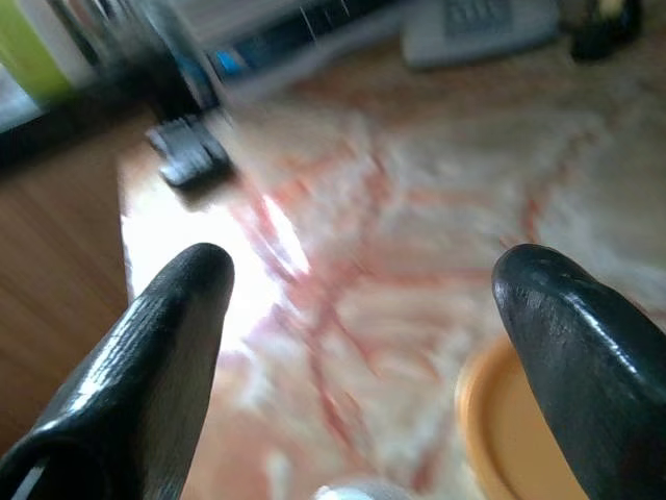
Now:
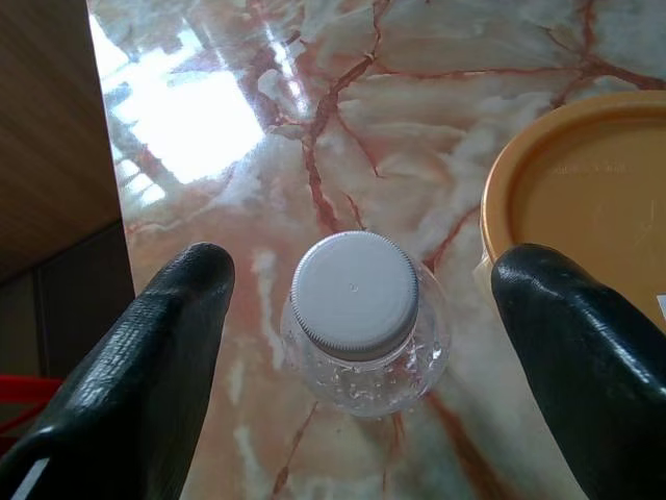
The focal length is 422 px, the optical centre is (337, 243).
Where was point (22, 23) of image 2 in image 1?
[67, 231]
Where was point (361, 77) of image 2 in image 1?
[354, 285]
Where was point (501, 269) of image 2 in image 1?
on the gripper
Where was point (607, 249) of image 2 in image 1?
hidden
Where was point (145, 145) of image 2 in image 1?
hidden
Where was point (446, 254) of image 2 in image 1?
[441, 450]
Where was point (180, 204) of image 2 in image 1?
hidden
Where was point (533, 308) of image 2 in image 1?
on the gripper
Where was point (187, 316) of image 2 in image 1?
on the gripper
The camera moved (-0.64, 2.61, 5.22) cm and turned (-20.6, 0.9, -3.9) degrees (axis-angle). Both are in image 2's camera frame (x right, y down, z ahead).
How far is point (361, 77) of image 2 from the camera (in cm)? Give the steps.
Same point in image 1: (354, 285)
Lens distortion: small
With the camera's turn undone = (354, 285) rotated by (20.6, -0.9, 3.9) degrees = (350, 132)
Parallax in y = 132 - 77 = 55 px
Pixels from centre = 132 - 243 = -111 px
Depth = (focal length · move down - pixels from centre · move ahead) / parallax = (422 · 2.61 - (-111) · 5.22) / 55 = (1101.42 - (-579.42)) / 55 = 1680.84 / 55 = 30.6 cm
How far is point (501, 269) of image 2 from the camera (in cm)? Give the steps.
Same point in image 1: it moves with the camera, so can't triangulate
Depth ≈ 9.8 cm
